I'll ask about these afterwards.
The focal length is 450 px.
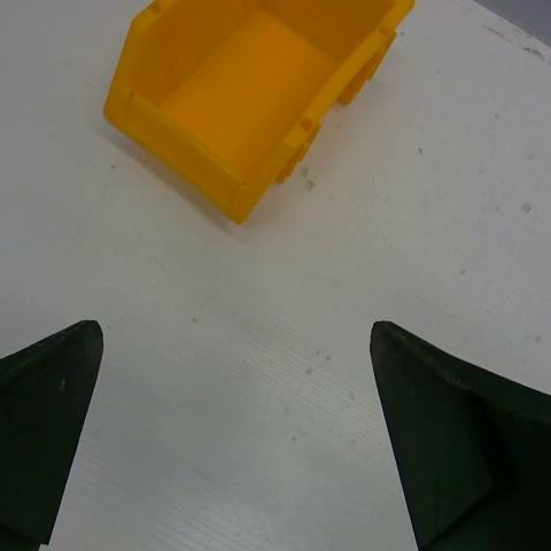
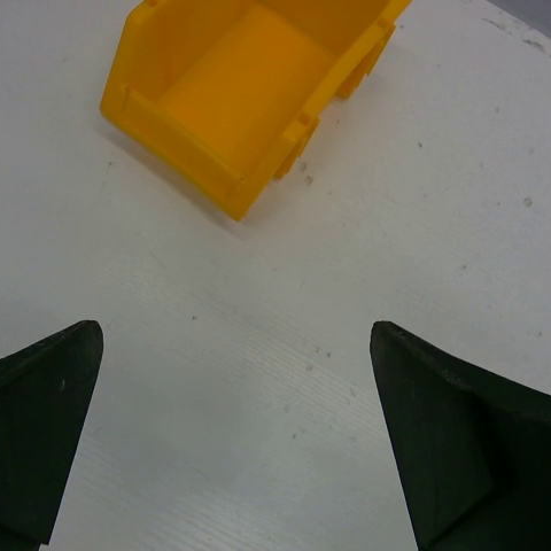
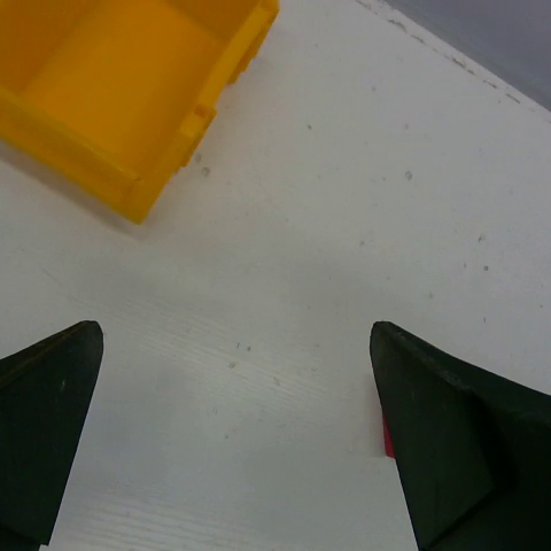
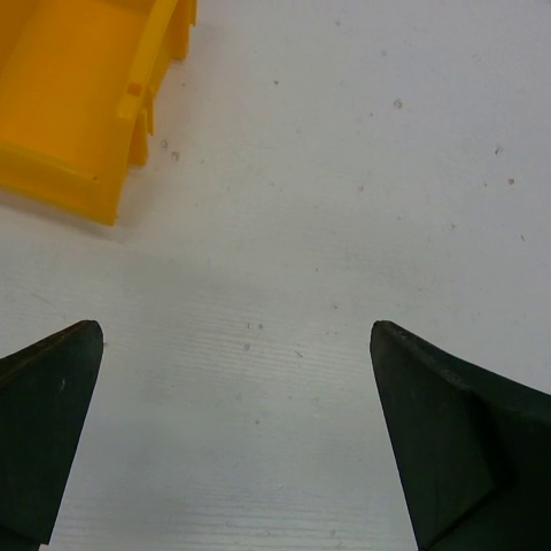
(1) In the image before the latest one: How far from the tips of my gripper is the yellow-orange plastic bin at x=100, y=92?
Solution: 0.235m
